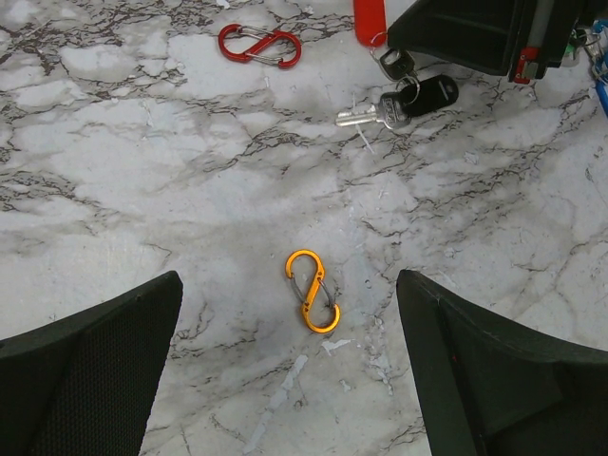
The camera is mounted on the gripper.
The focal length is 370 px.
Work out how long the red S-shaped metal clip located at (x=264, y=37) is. 2.0 inches
